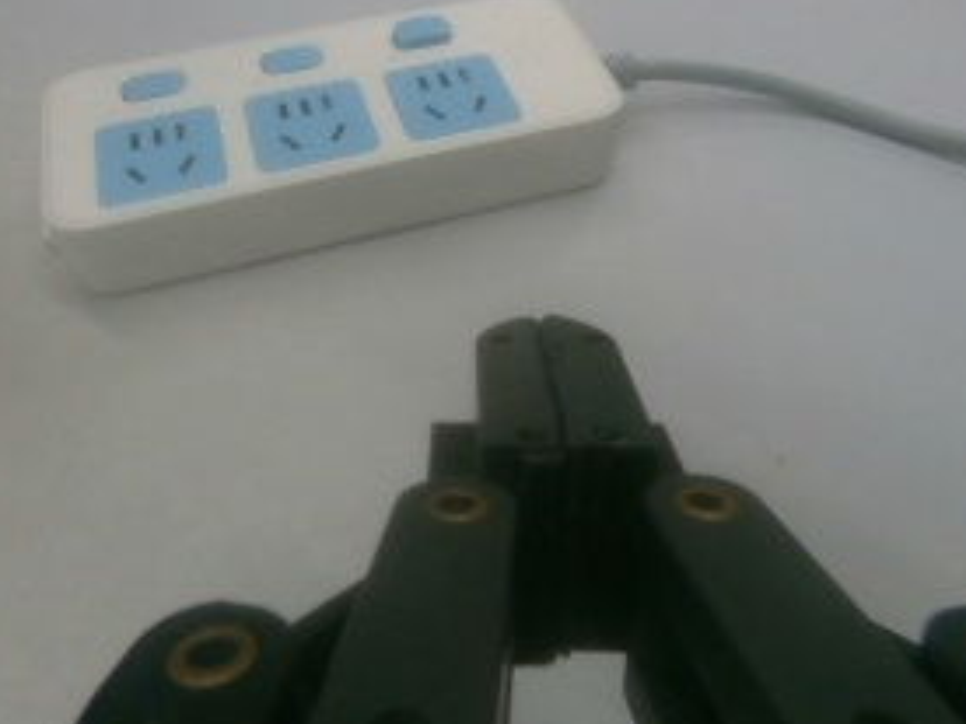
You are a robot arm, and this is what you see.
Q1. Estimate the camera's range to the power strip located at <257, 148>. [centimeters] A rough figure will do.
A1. About 21 cm.

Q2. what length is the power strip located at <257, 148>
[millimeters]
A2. About 165 mm.

